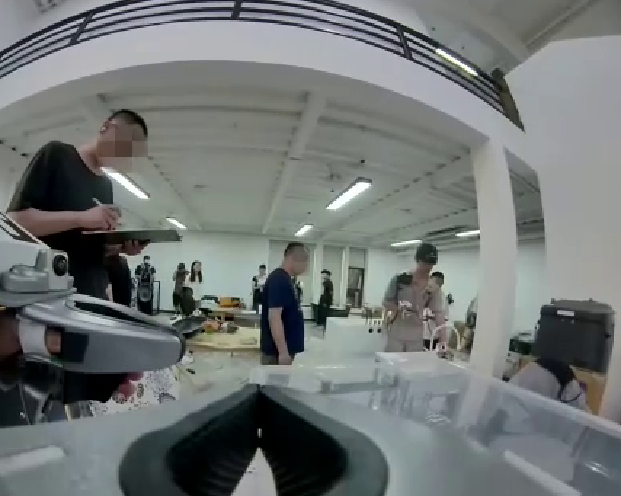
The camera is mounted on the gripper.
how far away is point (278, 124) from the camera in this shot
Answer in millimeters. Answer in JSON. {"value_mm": 2138}
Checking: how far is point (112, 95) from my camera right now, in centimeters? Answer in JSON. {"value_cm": 129.0}
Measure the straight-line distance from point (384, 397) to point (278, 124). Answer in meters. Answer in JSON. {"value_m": 2.390}
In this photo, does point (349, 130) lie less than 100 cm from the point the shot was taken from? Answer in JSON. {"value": false}
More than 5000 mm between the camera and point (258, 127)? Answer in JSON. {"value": false}
